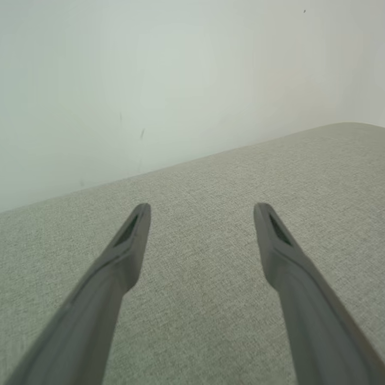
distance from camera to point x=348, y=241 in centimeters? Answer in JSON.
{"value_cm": 21.4}
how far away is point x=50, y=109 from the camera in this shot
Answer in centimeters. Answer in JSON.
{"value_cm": 38.4}
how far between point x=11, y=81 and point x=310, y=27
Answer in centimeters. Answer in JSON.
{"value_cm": 57.4}
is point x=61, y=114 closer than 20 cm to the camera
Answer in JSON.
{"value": false}
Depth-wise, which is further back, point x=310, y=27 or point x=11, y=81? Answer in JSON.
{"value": "point x=310, y=27"}
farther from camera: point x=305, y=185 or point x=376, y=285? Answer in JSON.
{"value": "point x=305, y=185"}
